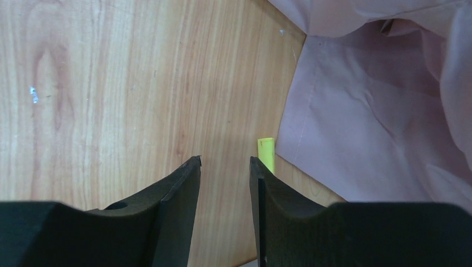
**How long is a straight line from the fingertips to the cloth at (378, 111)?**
5.5 inches

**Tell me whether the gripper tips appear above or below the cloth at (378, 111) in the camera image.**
below

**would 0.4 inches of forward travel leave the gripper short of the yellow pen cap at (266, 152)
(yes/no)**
yes

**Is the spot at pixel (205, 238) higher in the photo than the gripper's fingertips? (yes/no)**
no

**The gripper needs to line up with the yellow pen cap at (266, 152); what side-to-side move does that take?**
1.2 inches to the right

